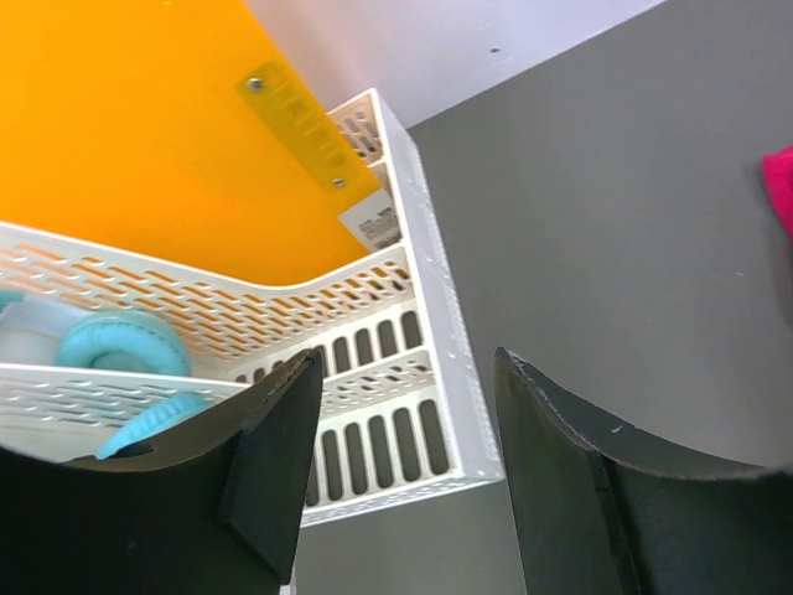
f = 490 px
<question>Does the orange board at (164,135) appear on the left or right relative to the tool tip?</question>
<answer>Left.</answer>
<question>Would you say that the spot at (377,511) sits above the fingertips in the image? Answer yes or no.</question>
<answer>No.</answer>
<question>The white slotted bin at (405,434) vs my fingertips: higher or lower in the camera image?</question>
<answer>Lower.</answer>
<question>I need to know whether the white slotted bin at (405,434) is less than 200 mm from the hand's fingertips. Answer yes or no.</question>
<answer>No.</answer>
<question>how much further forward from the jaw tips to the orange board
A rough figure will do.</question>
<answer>196 mm.</answer>
